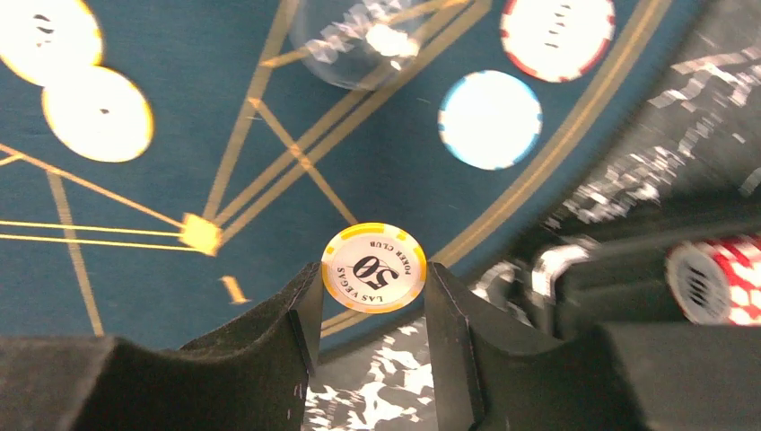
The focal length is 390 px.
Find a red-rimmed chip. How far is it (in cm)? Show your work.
Pixel: (555, 30)
Edge pixels: (502, 41), (610, 41)
Span in pixels = 610 - 502 = 108 px
Physical span ~ 4.4 cm
Depth = focal length * physical span / span in pixels = 390 * 4.4 / 108 = 15.9 cm
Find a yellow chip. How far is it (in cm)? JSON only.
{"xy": [373, 258], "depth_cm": 14.2}
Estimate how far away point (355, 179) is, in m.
0.177
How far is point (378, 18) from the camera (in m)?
0.154
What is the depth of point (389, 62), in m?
0.159
